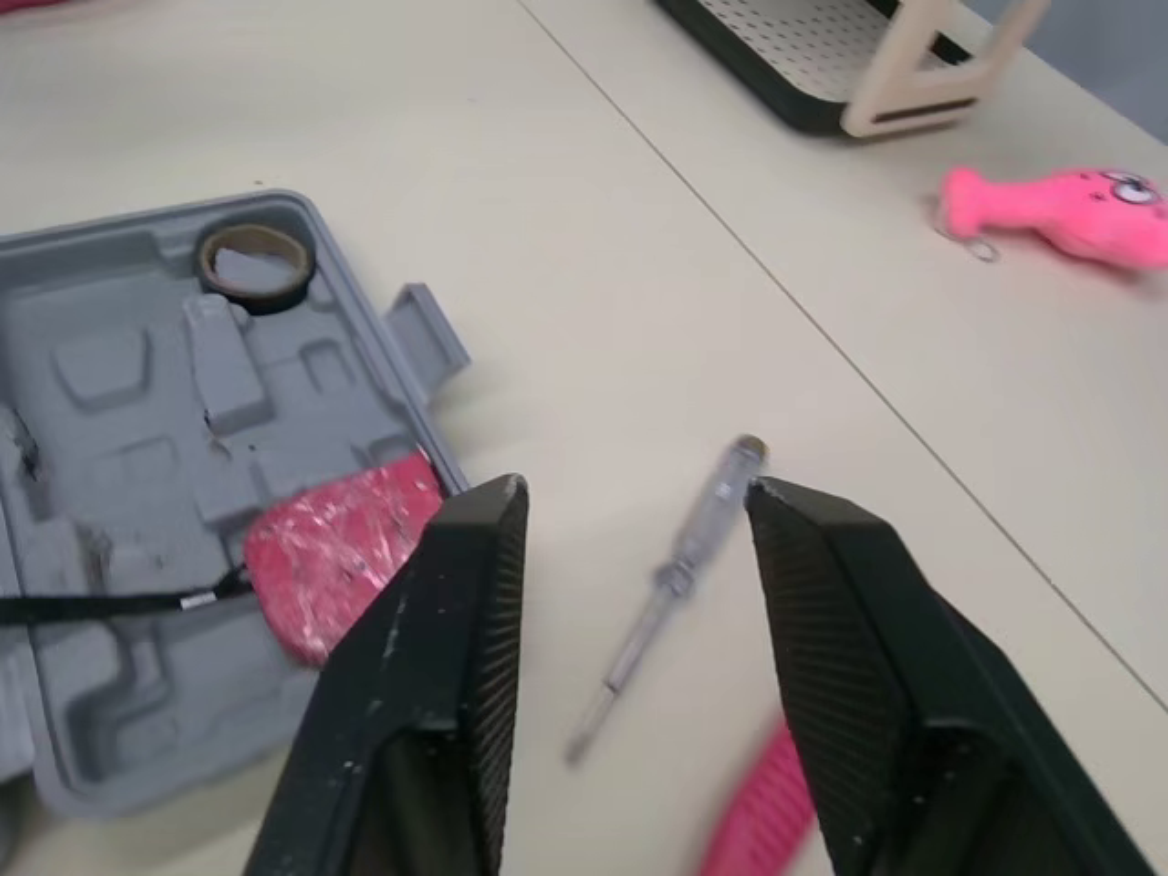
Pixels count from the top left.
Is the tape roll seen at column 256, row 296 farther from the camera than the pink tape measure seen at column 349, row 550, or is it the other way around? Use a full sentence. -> Depth comparison of the tape roll seen at column 256, row 296 and the pink tape measure seen at column 349, row 550: the farther is the tape roll.
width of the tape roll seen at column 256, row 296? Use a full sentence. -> For the tape roll seen at column 256, row 296, the width is 4.5 cm.
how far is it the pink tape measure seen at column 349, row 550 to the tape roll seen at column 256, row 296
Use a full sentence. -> The pink tape measure seen at column 349, row 550 and the tape roll seen at column 256, row 296 are 10.9 cm apart.
